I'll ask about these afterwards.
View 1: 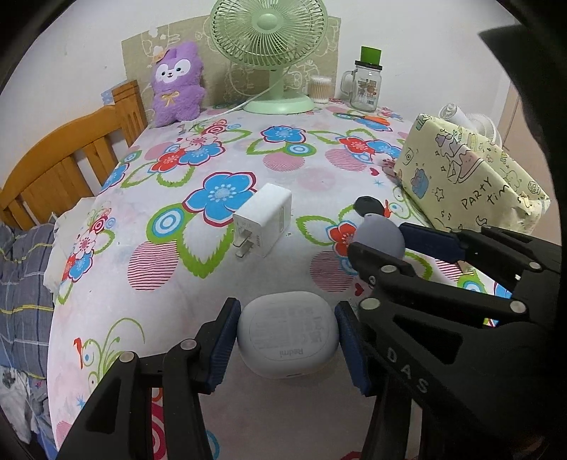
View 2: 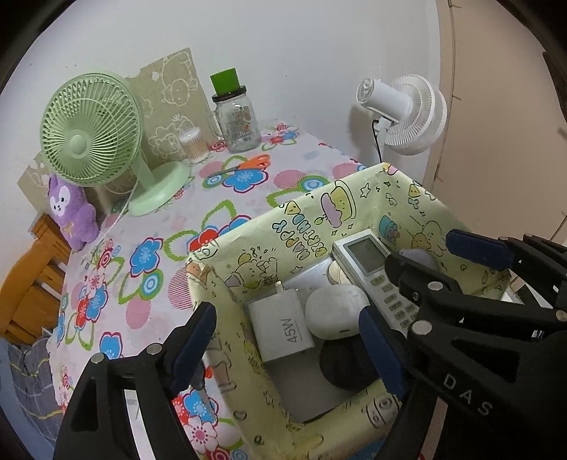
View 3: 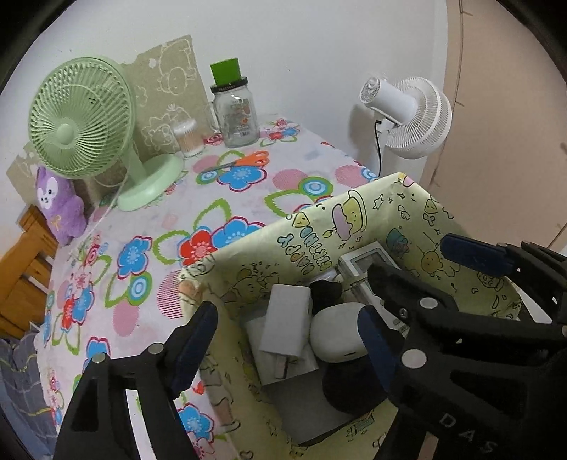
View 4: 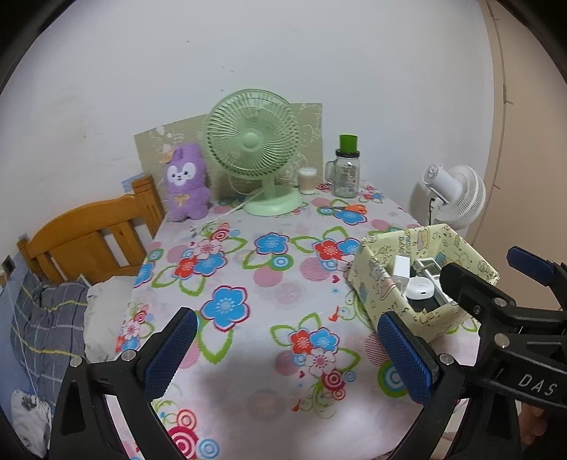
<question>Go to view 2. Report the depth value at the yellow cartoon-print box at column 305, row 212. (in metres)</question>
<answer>0.170 m</answer>
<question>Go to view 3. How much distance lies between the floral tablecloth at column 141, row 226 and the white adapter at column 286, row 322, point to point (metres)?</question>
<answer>0.316 m</answer>
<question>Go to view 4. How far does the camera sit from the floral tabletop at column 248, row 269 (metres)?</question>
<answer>0.410 m</answer>
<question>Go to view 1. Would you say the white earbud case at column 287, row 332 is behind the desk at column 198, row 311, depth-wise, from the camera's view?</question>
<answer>no</answer>
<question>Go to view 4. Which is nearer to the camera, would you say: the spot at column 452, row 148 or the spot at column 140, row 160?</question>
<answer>the spot at column 140, row 160</answer>
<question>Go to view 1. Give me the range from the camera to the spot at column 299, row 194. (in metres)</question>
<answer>0.225 m</answer>
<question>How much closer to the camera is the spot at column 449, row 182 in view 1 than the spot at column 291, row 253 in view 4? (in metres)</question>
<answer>0.281 m</answer>
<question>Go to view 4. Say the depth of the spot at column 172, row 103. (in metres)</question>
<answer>0.468 m</answer>
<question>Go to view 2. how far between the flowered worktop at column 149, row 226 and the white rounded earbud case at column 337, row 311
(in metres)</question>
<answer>0.360 m</answer>
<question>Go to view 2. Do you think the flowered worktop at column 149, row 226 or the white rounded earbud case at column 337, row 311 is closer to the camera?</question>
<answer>the white rounded earbud case</answer>
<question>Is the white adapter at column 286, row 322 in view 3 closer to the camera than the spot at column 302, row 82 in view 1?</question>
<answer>yes</answer>
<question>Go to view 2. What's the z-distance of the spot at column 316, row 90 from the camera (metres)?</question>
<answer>0.531 m</answer>
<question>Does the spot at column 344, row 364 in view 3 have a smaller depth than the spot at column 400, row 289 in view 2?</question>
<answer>no</answer>
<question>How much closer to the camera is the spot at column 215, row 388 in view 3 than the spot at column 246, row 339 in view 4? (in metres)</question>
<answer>0.205 m</answer>
